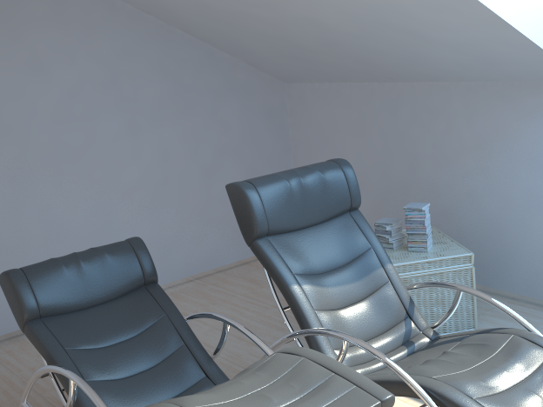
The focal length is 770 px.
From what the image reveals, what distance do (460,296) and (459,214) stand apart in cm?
187

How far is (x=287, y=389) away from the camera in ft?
9.29

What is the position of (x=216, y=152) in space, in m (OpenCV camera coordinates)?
(-0.46, -0.43, 6.45)

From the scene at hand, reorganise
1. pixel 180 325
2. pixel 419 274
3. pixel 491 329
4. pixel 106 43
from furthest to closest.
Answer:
1. pixel 106 43
2. pixel 419 274
3. pixel 180 325
4. pixel 491 329

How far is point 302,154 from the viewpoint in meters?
6.83

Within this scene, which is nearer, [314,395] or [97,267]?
[314,395]

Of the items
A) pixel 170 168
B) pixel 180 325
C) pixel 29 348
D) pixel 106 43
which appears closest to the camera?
pixel 180 325

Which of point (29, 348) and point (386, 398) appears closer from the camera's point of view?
point (386, 398)

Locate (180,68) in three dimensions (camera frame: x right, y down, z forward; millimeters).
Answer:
(-725, -1081, 6149)

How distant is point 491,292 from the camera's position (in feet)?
17.9

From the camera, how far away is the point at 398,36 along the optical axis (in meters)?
4.73

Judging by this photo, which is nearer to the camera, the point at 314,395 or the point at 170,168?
the point at 314,395

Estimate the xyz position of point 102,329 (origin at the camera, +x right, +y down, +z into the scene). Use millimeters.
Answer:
(-815, 604, 3780)

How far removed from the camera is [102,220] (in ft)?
19.3

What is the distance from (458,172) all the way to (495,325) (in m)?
1.15

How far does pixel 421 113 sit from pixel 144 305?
2688mm

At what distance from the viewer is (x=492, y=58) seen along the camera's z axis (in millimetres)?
4630

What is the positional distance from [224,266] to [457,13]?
3.30 metres

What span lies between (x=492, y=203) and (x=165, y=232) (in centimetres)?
257

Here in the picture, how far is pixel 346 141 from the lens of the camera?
633cm

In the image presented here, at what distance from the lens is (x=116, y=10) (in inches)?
227

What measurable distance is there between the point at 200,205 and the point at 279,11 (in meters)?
2.04

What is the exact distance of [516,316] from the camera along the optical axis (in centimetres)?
351
